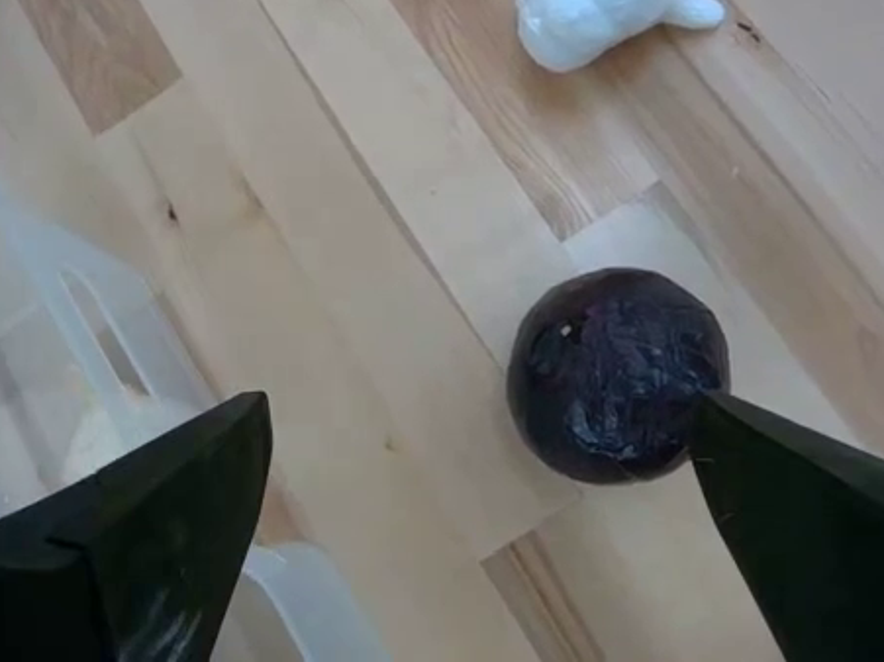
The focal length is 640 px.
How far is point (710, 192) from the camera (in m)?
0.231
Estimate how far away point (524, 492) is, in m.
0.227
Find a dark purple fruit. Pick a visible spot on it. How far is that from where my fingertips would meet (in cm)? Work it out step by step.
Where the fingertips would meet: pixel (482, 423), depth ≈ 10.9 cm
Dark purple fruit: pixel (620, 345), depth ≈ 17.7 cm
Forward = object depth - fingertip depth = 17.7 - 10.9 = 6.8 cm
Right of the fingertips ≈ 4.5 cm
Down from the fingertips ≈ -1.0 cm
Total distance = √(forward² + right² + down²) = √(6.8² + 4.5² + (-1.0)²) = 8.2 cm
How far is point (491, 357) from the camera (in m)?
0.235
